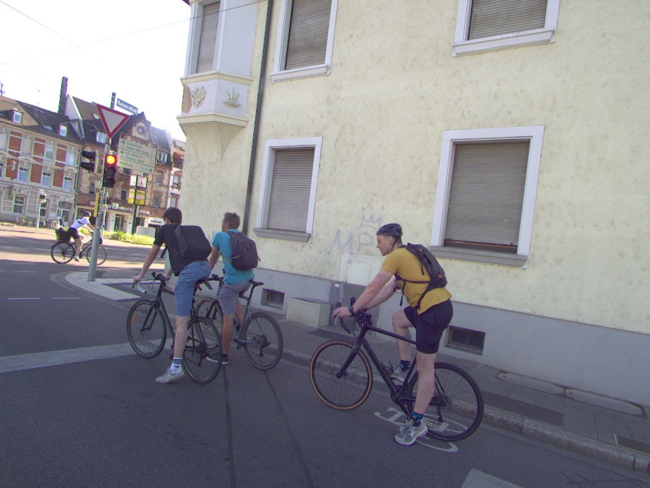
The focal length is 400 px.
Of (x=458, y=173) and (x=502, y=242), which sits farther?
(x=458, y=173)

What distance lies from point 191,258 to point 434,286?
97.7 inches

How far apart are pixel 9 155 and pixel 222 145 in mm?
53122

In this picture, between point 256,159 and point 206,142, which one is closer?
point 256,159

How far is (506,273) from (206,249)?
450 centimetres

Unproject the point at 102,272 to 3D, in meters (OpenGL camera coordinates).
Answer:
(-6.66, -0.83, -12.20)

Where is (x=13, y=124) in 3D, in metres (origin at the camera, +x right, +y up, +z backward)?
(-37.04, 13.66, -48.98)

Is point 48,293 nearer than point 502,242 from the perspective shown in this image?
No

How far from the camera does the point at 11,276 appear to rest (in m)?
9.58

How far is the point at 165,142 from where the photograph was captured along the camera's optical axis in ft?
227

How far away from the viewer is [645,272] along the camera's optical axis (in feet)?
17.1

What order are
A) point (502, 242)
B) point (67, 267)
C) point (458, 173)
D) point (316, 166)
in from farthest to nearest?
1. point (67, 267)
2. point (316, 166)
3. point (458, 173)
4. point (502, 242)

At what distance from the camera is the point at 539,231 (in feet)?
19.5

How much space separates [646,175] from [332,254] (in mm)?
5021

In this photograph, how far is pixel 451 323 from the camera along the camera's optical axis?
344 centimetres

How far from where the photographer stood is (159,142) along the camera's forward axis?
6779cm

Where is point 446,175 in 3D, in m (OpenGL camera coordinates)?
(2.05, 1.12, -6.75)

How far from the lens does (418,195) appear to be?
701cm

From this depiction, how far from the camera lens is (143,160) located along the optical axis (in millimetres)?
11046

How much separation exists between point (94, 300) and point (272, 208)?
4.04 metres

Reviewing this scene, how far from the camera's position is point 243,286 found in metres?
5.03

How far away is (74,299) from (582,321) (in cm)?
893

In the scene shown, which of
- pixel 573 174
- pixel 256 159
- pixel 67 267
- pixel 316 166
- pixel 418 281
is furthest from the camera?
pixel 67 267
